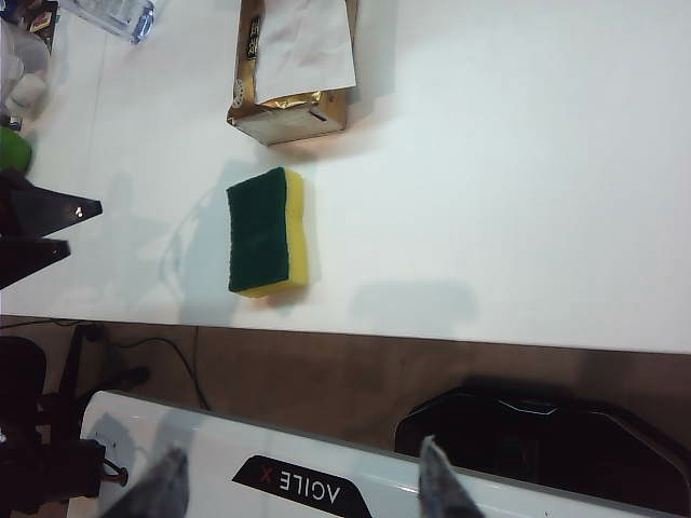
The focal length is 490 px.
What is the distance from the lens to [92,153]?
0.694 m

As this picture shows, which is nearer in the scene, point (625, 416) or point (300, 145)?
point (300, 145)

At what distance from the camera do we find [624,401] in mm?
930

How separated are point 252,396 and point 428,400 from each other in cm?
59.7

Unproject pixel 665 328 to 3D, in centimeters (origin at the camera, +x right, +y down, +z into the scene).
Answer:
(17.4, 3.9, 27.3)

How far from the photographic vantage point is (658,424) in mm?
894

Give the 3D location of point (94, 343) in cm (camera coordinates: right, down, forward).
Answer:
(-108.2, 36.3, 207.6)

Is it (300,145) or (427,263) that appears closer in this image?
(427,263)

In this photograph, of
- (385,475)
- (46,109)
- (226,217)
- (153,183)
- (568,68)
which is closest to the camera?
(568,68)

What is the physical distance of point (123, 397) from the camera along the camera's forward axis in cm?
57.1

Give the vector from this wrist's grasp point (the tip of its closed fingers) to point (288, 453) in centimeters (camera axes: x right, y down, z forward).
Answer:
(-4.4, 12.7, 31.6)

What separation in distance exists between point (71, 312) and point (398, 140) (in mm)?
516

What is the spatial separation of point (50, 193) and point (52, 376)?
218.5cm

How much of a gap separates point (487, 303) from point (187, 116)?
0.419m

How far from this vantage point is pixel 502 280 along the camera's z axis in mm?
330

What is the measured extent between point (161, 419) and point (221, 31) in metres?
0.430

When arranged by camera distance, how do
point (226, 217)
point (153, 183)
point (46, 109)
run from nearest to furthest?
point (226, 217) → point (153, 183) → point (46, 109)

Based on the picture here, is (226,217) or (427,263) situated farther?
(226,217)

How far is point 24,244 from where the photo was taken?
0.331 meters

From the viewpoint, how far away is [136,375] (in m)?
1.862

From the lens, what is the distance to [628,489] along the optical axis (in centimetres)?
81.1

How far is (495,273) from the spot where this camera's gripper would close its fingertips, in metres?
0.262

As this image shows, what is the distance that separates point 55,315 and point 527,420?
32.37 inches

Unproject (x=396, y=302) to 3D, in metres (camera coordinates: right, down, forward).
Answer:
(0.034, 0.035, 0.374)

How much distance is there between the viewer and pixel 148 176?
601 mm

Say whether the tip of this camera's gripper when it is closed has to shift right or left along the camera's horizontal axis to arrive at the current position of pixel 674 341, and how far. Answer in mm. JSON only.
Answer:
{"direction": "right", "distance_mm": 186}

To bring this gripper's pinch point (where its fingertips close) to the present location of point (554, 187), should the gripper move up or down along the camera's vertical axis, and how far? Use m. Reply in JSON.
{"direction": "up", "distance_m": 0.083}
